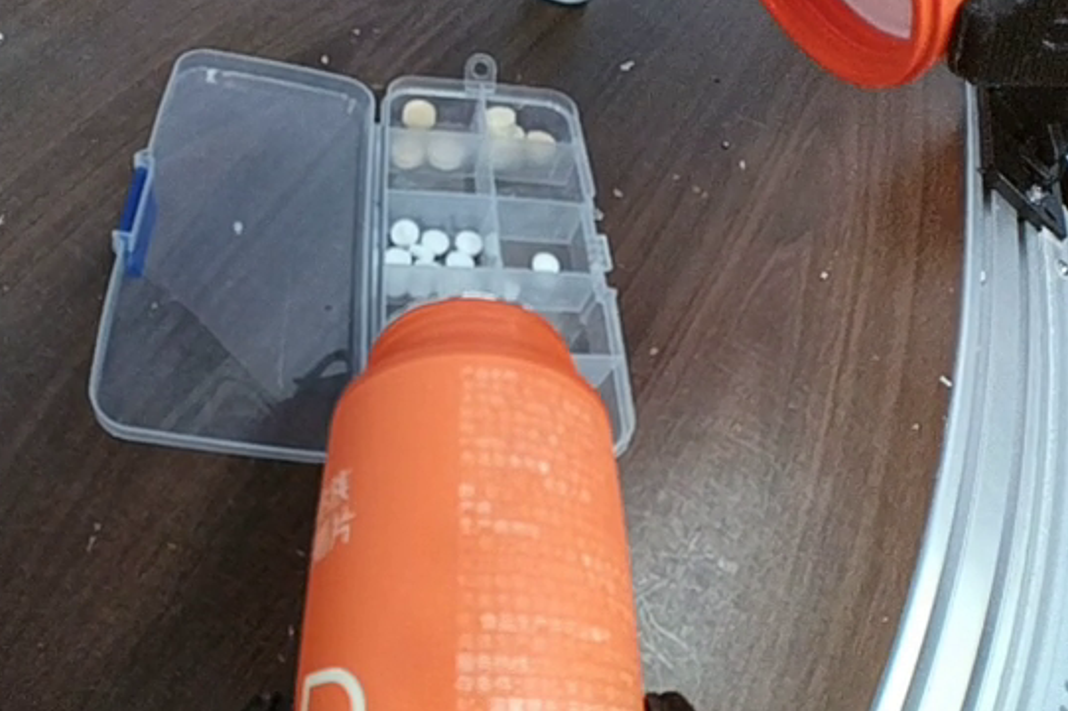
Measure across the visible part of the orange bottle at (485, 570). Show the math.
True size ≈ 4.7 cm
Endpoints: (312, 570), (629, 570)
Size in the image = 629 − 312 = 317 px
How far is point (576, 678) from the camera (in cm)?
7.5
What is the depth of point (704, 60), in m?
0.265
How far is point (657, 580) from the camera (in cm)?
16.8
